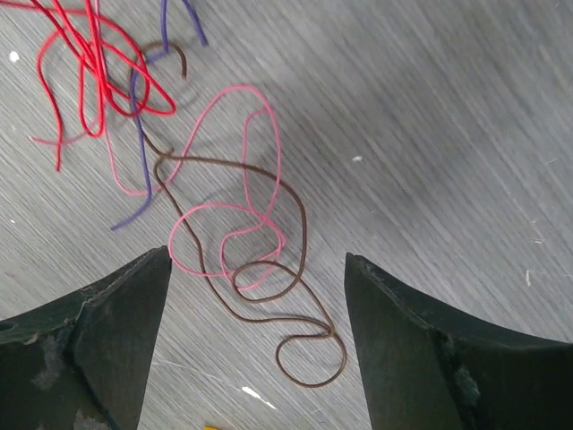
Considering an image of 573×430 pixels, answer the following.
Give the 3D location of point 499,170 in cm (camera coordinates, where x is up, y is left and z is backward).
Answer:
(1.8, -8.8, -16.6)

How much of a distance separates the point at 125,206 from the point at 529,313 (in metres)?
0.210

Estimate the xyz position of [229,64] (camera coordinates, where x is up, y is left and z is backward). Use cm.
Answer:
(6.5, 2.5, -16.7)

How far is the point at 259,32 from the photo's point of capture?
0.160 metres

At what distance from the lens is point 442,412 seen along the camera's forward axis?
0.072 m

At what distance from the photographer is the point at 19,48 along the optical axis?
7.04 inches

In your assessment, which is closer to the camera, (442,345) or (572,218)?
(442,345)

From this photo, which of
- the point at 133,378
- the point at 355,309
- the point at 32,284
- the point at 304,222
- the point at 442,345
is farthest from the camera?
the point at 32,284

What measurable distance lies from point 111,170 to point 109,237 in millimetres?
41

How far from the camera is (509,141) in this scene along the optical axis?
16.1 centimetres

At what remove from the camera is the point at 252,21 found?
0.158 metres

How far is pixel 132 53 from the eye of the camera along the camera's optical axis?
171 mm

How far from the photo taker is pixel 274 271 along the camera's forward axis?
0.673 feet

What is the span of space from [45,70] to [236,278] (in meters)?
0.142

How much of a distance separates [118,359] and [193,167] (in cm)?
11.1

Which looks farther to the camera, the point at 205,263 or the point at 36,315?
the point at 205,263

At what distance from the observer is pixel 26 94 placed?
188mm
